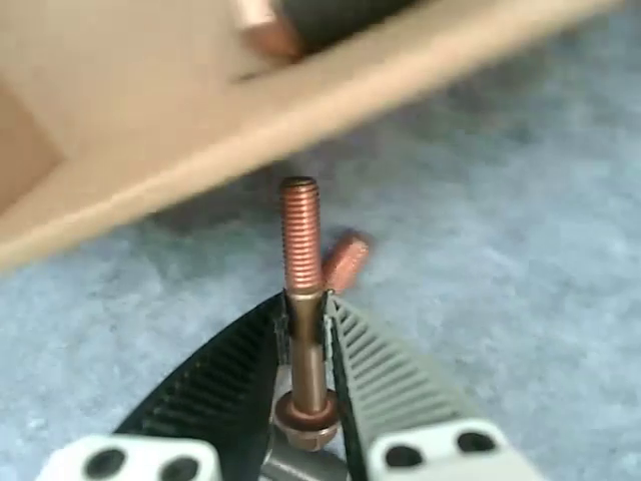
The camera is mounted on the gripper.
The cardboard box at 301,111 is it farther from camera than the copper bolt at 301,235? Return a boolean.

False

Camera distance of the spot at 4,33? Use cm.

10.6 cm

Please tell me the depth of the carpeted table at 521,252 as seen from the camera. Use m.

0.132 m

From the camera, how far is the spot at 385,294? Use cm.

14.2 cm

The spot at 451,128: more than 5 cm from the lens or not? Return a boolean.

True

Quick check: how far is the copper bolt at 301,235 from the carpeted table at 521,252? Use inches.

2.6 in

